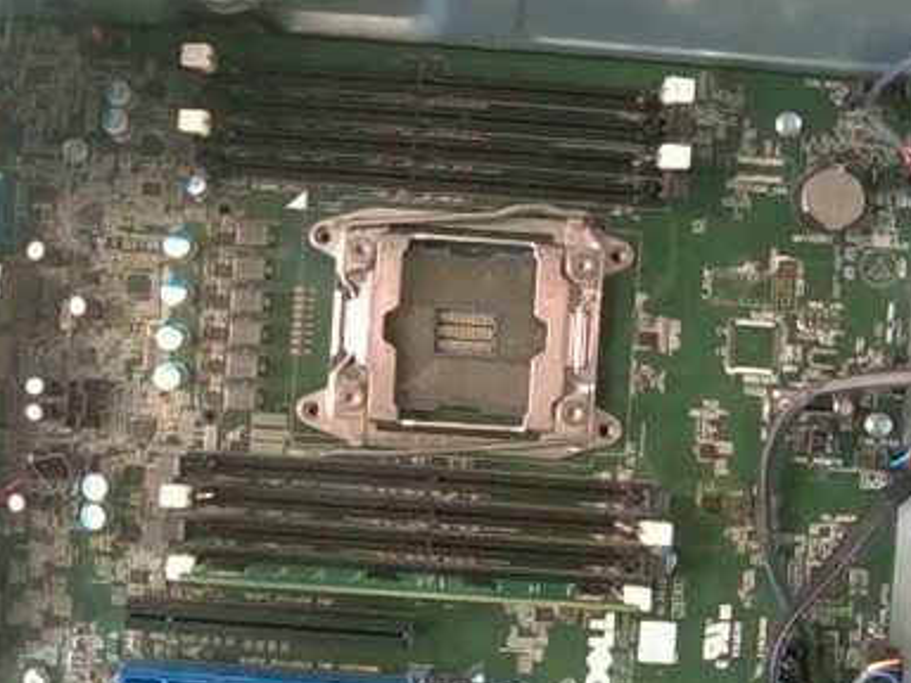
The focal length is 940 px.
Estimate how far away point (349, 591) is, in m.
0.278
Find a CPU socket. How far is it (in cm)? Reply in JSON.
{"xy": [468, 314], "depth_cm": 30.1}
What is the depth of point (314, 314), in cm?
30.4
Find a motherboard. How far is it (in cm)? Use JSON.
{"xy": [411, 345], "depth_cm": 30.1}
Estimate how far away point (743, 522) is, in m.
0.304
